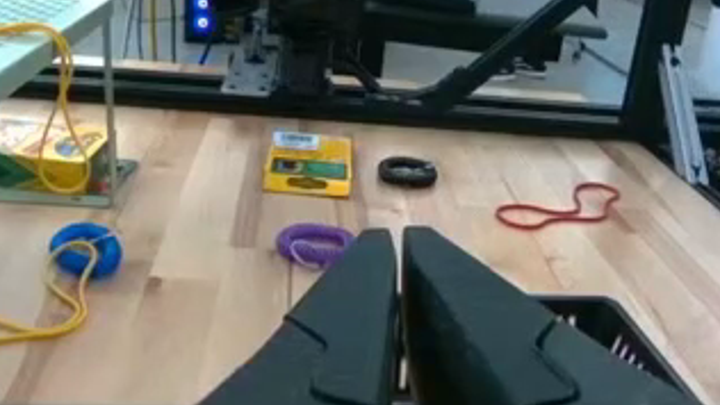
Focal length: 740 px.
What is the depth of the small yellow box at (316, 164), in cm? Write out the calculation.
Physical size ≈ 7.3 cm
Endpoints: (268, 160), (352, 167)
Apparent size = √((352 − 268)² + (167 − 160)²) = 84 px
Depth = focal length × physical size / apparent size = 740 × 7.3 / 84 = 64.3 cm
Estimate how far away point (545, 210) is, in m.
0.605
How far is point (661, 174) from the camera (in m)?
0.713
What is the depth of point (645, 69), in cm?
78.2
